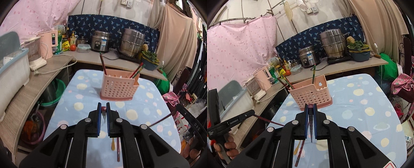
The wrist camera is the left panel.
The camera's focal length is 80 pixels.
1. Let me know whether the gold spoon at column 113, row 144 is farther from the camera than 400 mm. (yes/no)
no
2. Work out how far the pink perforated utensil holder at column 118, row 86 is from the camera's viewpoint. In mm, please. No need to be exact. Leave out the unit.
352
3. how about pixel column 151, row 76, is it farther than 400 mm from the camera
(yes/no)
yes
4. What's the camera's distance to the wooden counter at column 38, row 82 (mm)? No need to be exact. Leave out the unit.
314
5. Tell which is farther away: pixel column 68, row 144 or the light blue spotted cloth at column 82, row 103.
light blue spotted cloth at column 82, row 103
